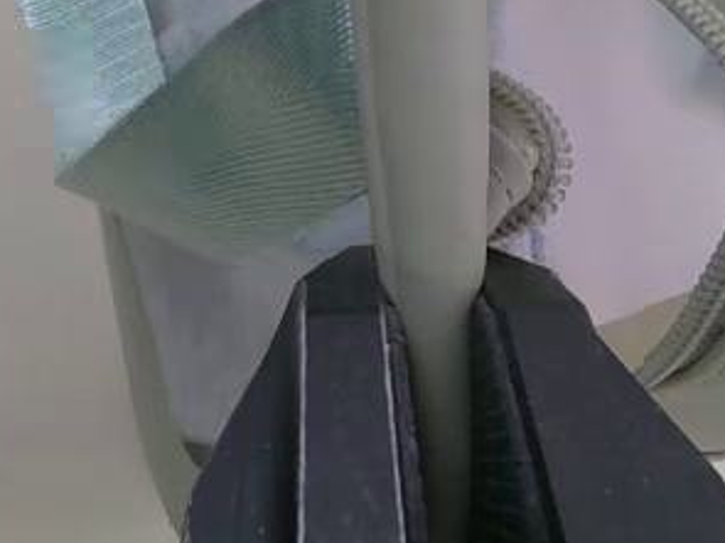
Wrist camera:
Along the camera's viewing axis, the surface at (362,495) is 6.2 cm out.
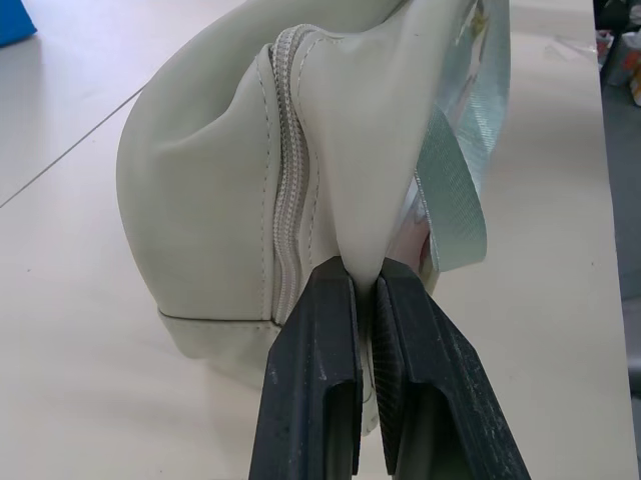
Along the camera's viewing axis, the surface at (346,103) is 8.6 cm out.
